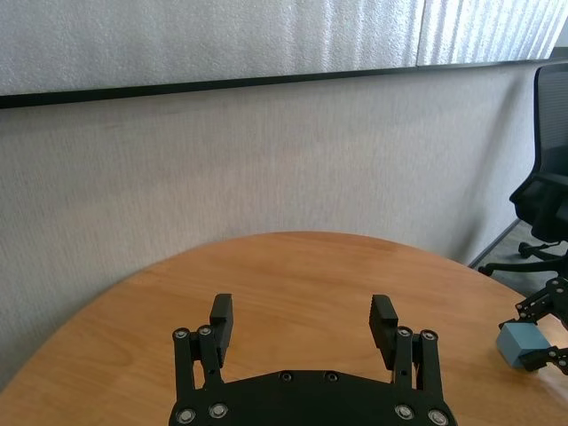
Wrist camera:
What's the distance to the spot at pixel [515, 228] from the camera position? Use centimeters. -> 219.9 centimeters
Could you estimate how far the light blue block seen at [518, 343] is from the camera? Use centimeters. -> 33.1 centimeters
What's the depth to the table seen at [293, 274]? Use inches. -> 19.3 inches
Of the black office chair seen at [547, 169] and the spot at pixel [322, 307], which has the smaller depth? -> the spot at pixel [322, 307]
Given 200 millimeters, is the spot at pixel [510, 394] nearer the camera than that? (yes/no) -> no
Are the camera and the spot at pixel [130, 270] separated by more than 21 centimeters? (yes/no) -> yes
